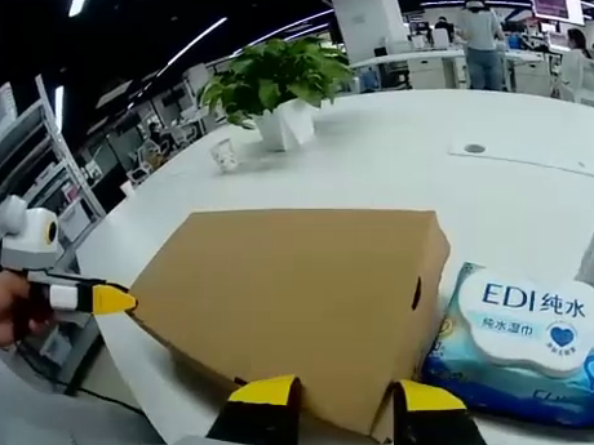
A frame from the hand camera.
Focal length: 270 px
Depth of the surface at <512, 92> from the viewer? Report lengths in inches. 78.9
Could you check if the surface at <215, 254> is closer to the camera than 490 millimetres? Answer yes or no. Yes
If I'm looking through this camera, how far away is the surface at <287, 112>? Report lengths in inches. 25.4
